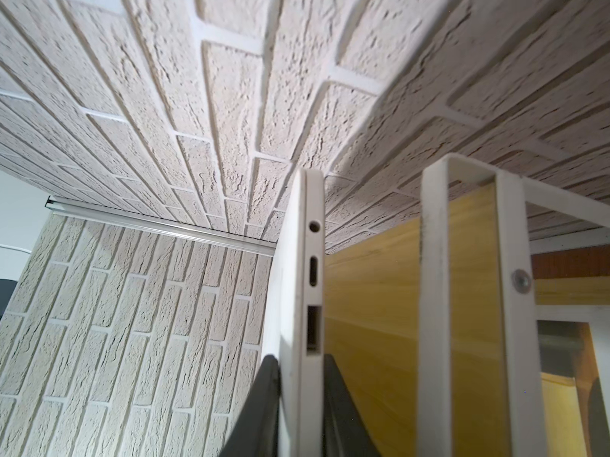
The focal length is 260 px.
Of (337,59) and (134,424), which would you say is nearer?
(337,59)

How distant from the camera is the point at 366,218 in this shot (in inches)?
17.48

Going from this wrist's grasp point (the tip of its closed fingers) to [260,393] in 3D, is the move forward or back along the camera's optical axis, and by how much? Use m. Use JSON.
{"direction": "back", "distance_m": 0.019}

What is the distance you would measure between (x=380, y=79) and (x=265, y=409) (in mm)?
197

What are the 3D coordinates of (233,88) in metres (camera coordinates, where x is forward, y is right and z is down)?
(0.213, -0.060, -0.110)

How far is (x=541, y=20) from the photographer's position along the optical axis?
13.8 cm

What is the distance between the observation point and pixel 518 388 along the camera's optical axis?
0.262 ft

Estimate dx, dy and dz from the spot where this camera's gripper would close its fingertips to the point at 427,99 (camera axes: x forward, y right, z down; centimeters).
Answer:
(9.9, 9.4, -14.1)

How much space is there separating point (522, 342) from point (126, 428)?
841 mm

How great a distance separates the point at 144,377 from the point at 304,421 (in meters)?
0.772

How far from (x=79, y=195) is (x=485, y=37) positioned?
0.820 metres

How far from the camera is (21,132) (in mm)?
346

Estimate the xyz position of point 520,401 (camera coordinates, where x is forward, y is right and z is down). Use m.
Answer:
(0.079, 0.065, 0.048)

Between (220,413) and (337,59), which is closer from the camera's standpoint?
(337,59)

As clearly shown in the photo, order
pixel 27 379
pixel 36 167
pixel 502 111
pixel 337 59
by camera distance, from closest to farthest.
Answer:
pixel 337 59
pixel 502 111
pixel 36 167
pixel 27 379

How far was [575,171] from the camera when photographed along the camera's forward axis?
0.248 metres

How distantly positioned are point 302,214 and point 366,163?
0.225 metres

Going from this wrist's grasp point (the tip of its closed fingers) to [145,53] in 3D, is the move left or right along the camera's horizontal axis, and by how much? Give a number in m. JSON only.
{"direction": "left", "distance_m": 0.121}

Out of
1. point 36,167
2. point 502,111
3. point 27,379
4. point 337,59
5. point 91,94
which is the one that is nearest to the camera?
point 337,59

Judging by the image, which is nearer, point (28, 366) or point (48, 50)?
point (48, 50)

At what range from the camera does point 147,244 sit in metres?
0.720

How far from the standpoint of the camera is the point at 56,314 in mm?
633

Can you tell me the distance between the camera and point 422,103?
0.199 m

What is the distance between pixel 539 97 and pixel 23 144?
0.628 meters

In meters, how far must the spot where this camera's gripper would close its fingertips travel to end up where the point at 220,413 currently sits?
0.733

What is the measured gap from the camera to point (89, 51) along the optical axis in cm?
19.9

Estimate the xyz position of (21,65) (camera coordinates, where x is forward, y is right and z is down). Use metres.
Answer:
(0.225, -0.256, -0.138)
